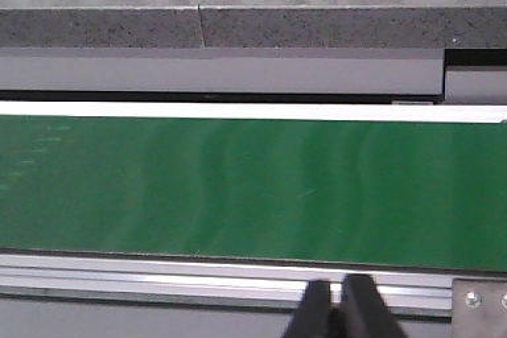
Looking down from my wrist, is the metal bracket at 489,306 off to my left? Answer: No.
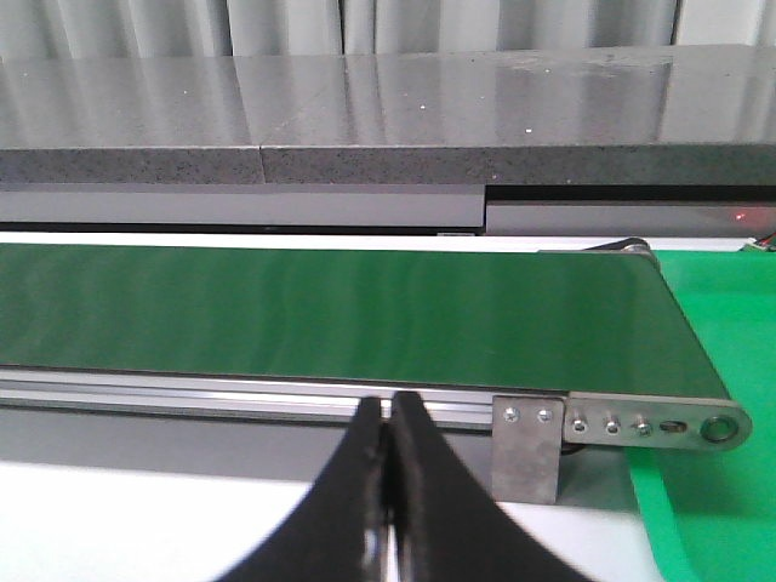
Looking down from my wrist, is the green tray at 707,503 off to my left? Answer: No.
